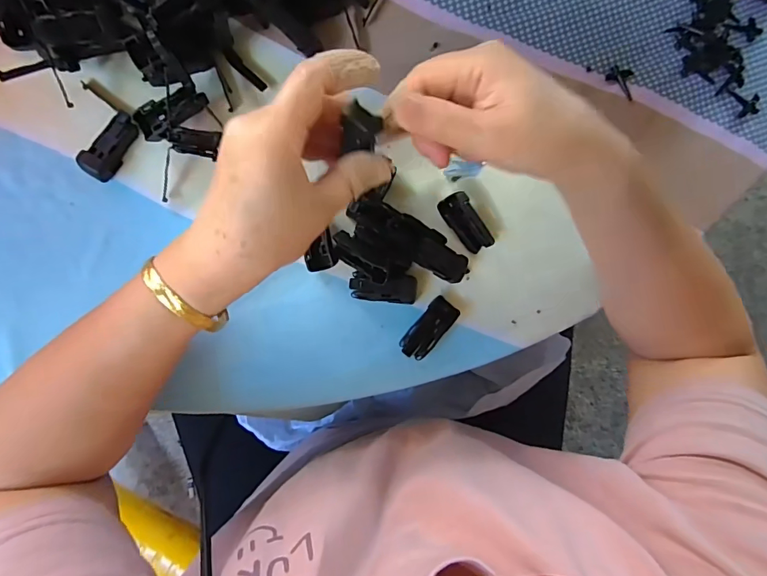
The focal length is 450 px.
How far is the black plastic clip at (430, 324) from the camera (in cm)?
32.2
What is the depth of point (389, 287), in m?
0.312
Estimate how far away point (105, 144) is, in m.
0.300
